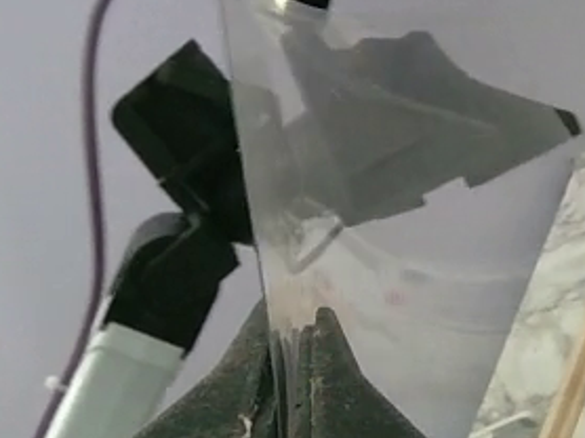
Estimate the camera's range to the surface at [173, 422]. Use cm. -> 9.1 cm
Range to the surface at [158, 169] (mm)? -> 489 mm
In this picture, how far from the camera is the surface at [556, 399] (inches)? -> 34.0 in
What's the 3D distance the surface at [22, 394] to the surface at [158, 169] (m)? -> 0.491 m
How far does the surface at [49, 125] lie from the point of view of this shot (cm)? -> 93.4 cm
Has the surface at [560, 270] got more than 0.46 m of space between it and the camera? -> Yes
